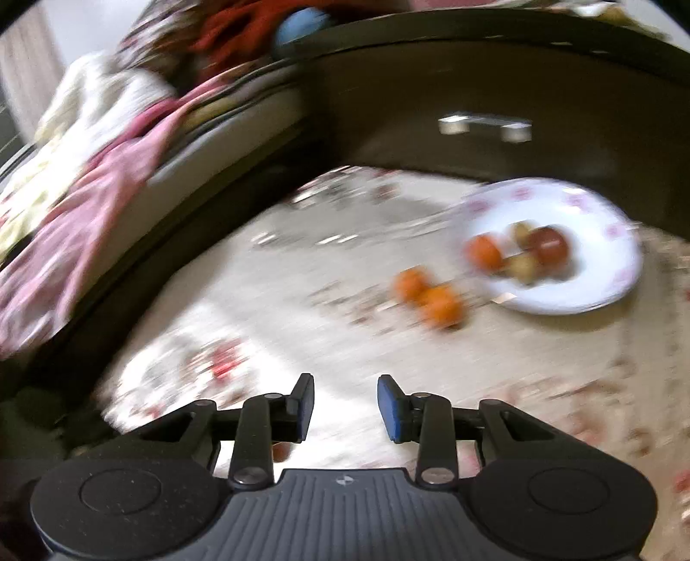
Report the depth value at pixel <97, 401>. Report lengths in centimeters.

about 28.4 cm

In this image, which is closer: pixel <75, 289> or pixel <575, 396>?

pixel <575, 396>

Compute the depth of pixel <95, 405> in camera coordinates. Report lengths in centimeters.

about 28.0 cm

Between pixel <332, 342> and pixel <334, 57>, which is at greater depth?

pixel <334, 57>

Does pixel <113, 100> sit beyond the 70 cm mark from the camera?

nope

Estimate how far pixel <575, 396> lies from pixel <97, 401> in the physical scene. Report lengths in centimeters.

about 47.5 cm

